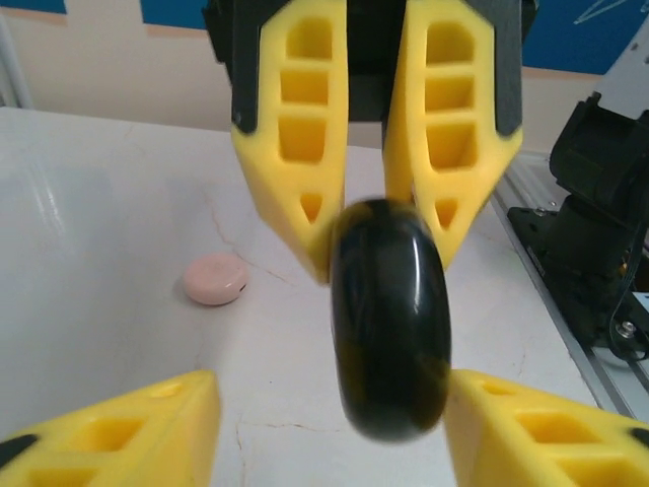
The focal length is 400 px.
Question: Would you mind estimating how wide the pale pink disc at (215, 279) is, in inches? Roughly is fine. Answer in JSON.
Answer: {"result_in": 2}

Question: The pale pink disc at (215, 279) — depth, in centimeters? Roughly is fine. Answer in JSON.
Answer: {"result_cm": 30}

